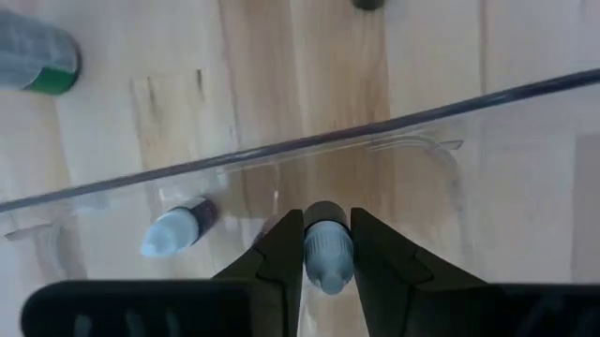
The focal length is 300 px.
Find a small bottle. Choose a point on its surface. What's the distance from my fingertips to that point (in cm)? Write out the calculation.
Where the fingertips would meet: at (330, 224), depth ≈ 11.0 cm
Small bottle: at (184, 224), depth ≈ 12.9 cm
Ahead = object depth - fingertip depth = 12.9 - 11.0 = 1.9 cm
Right of the fingertips ≈ -6.0 cm
Down from the fingertips ≈ 0.3 cm
Total distance = sqrt(ahead^2 + right^2 + down^2) = sqrt(1.9^2 + (-6.0)^2 + 0.3^2) = 6.3 cm
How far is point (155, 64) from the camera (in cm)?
15.6
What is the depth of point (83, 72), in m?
0.16
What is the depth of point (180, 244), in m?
0.12
